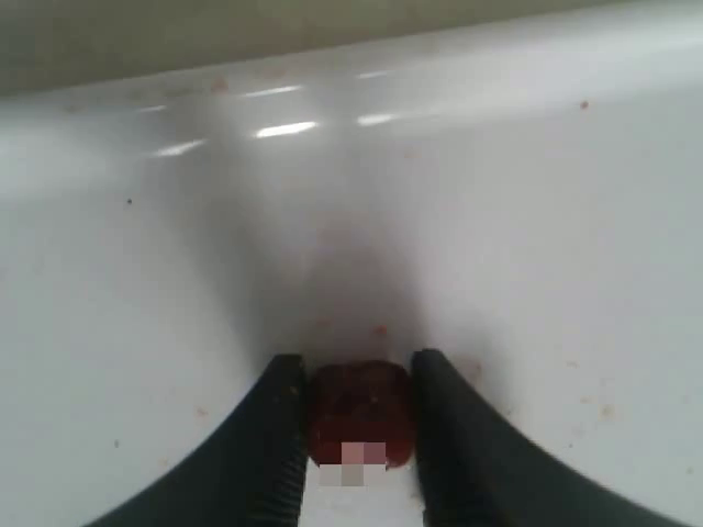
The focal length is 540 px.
> What is the true 3D distance from the tray date at pixel (356, 413) to the surface at (170, 400)?
Approx. 4.7 cm.
> I want to know how far the surface at (170, 400) is from the camera.
Approx. 12.4 cm.
> the depth at the tray date at pixel (356, 413)?
Approx. 10.3 cm.
> What's the depth of the surface at (317, 143) in this frame?
Approx. 12.1 cm.
